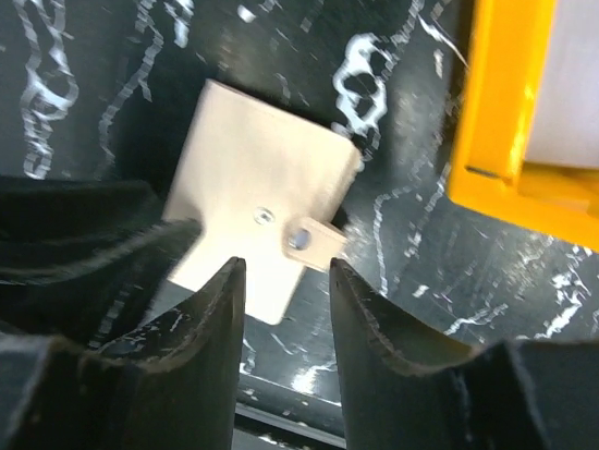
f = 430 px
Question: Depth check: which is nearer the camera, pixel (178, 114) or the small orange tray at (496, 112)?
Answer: The small orange tray at (496, 112)

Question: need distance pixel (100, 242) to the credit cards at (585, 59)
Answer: 0.207 m

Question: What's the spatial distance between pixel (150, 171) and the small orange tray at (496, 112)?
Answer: 0.168 m

